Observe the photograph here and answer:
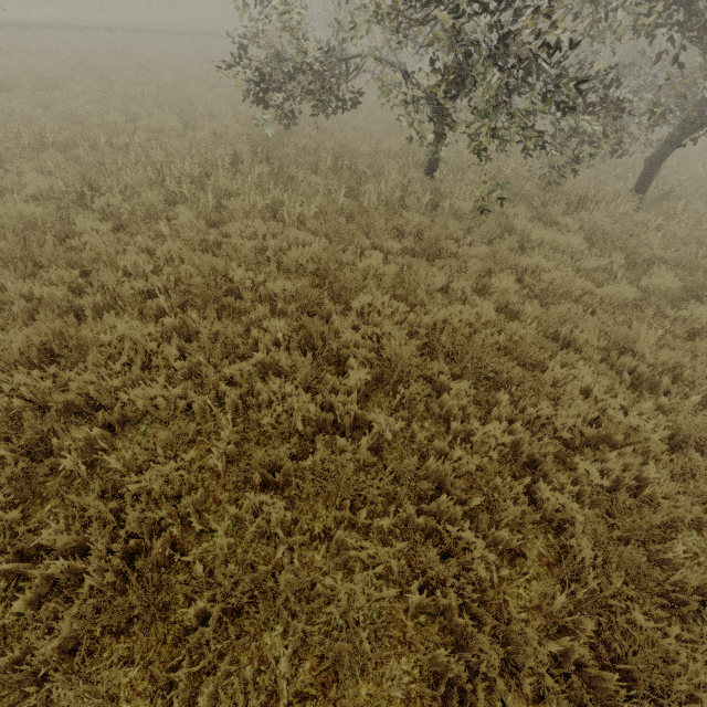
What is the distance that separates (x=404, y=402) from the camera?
4324 millimetres

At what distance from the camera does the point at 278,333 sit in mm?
4984

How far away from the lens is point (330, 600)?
3.00m

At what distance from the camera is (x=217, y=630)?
275cm

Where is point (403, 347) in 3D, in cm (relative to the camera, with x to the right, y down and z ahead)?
(61, -7, 432)

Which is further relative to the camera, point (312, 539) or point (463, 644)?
point (312, 539)

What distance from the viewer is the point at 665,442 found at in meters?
4.21

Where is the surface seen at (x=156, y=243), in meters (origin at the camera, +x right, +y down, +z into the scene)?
(-3.63, -2.02, 6.50)

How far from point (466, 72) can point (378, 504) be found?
6.46 metres

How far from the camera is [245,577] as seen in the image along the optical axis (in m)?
2.63

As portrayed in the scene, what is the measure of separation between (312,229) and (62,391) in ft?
16.5

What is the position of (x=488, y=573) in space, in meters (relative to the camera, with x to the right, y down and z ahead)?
(1.16, 1.89, 3.03)

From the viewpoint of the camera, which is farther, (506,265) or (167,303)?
(506,265)

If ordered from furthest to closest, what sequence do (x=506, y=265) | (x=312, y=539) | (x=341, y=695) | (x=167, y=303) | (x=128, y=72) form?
(x=128, y=72)
(x=506, y=265)
(x=167, y=303)
(x=312, y=539)
(x=341, y=695)

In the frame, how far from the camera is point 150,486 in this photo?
10.2ft

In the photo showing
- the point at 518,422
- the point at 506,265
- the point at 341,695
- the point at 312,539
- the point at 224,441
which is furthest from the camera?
the point at 506,265

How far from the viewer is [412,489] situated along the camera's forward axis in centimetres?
379

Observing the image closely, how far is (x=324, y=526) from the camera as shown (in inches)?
135

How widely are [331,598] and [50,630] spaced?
6.81 feet

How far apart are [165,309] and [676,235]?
11.8m

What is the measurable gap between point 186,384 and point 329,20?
3069cm

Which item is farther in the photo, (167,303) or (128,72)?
(128,72)
